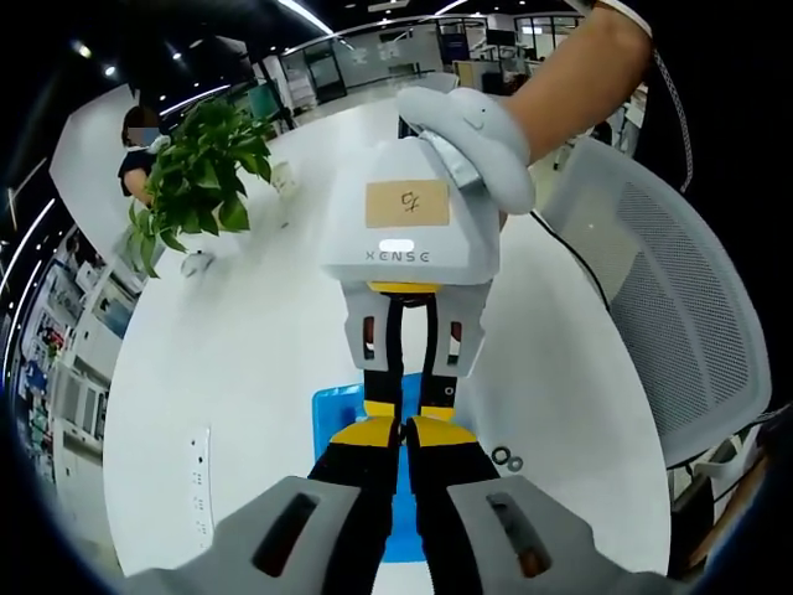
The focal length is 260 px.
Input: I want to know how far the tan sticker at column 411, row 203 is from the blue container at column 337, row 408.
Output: Approximately 23.5 centimetres.
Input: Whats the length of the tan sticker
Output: Approximately 2.6 centimetres.
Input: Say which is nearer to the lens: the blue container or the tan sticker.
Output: The tan sticker.
